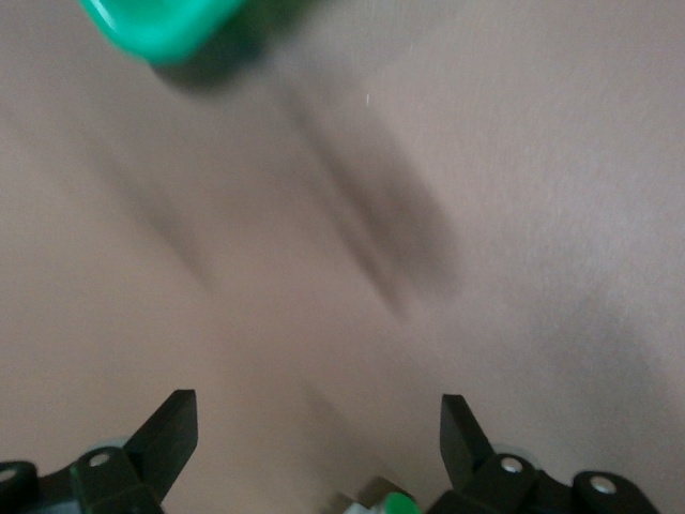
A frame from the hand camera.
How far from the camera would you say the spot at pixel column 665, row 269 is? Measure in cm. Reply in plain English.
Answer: Measured from the camera, the spot at pixel column 665, row 269 is 16.7 centimeters away.
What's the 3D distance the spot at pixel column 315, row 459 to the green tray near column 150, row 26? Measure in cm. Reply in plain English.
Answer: The distance separating the spot at pixel column 315, row 459 and the green tray near column 150, row 26 is roughly 22.6 centimeters.
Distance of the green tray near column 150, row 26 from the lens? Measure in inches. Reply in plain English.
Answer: The green tray near column 150, row 26 lies at roughly 5.9 inches from the camera.
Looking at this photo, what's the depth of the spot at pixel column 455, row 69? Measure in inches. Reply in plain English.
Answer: In camera coordinates, the spot at pixel column 455, row 69 has a depth of 6.2 inches.
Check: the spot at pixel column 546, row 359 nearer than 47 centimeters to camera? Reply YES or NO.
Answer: YES
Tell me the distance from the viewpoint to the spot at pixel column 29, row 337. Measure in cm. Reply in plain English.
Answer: The depth of the spot at pixel column 29, row 337 is 24.8 centimeters.
